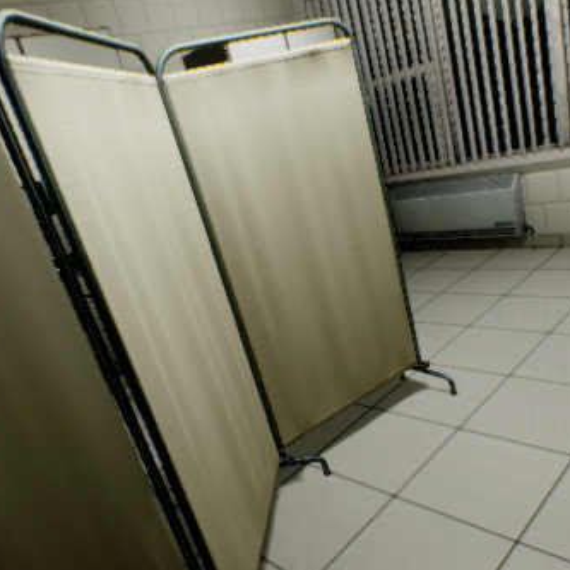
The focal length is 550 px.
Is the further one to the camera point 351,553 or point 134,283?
point 351,553

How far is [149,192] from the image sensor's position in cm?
164

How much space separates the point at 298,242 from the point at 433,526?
1.22 metres

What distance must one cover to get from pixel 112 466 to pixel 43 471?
14 cm

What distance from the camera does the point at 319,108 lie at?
232 centimetres

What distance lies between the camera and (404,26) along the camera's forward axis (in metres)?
4.79

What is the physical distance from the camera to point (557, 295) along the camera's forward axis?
3451 millimetres

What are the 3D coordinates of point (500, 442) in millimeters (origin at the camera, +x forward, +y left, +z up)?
(2219, -907, -666)

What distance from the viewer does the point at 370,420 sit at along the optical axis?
105 inches

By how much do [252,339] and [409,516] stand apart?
0.91 metres

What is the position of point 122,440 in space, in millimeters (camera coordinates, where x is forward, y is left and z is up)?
(1240, 368, -359)

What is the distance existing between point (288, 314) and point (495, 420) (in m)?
1.05

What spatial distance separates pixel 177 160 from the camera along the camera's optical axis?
1923mm

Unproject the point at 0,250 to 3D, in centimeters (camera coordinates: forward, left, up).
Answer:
(108, 54, 6)

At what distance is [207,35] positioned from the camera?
189 inches

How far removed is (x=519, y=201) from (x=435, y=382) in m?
2.19

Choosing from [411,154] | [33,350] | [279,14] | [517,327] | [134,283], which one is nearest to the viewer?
[33,350]

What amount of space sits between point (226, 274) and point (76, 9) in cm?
298

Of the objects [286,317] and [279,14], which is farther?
[279,14]

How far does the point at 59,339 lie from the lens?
115 centimetres

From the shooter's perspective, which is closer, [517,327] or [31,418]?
[31,418]

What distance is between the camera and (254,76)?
2140 millimetres

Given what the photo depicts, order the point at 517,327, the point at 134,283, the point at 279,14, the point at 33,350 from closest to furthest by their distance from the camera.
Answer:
the point at 33,350
the point at 134,283
the point at 517,327
the point at 279,14
